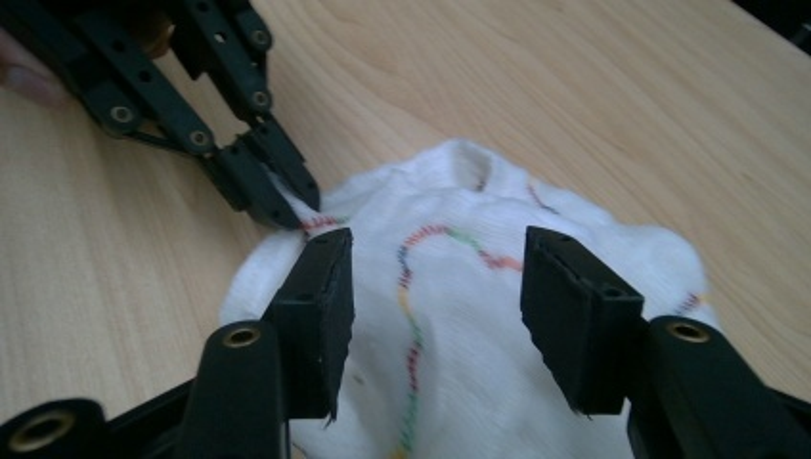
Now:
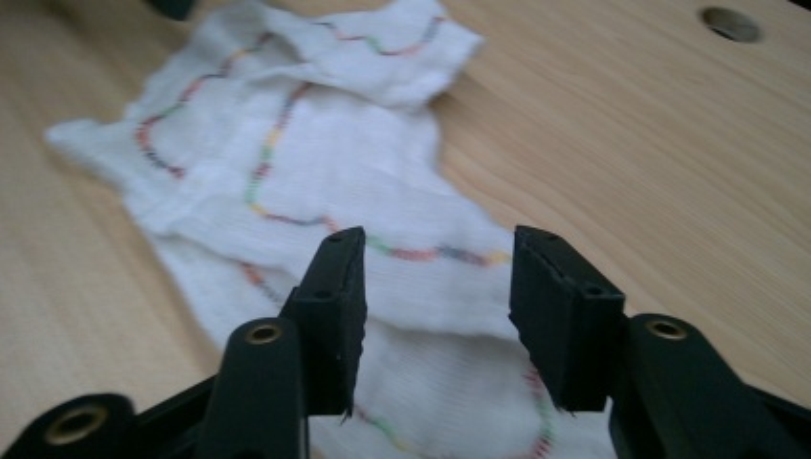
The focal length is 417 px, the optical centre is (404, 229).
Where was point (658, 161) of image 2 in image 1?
out of view
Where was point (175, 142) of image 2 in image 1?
hidden
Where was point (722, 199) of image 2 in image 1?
out of view
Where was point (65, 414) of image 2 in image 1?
on the gripper
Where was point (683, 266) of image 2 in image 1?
out of view
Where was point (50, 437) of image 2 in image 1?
on the gripper
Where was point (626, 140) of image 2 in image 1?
out of view
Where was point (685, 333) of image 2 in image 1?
on the gripper
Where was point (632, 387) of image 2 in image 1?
on the gripper
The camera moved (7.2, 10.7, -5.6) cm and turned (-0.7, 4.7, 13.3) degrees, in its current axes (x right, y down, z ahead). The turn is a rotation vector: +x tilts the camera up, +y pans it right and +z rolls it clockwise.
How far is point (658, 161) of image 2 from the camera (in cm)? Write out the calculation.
Same point in image 1: out of view, so can't triangulate
Estimated depth ≈ 23.6 cm
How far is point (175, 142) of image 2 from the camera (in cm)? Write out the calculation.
Same point in image 1: hidden, so can't triangulate
Estimated depth ≈ 20.6 cm
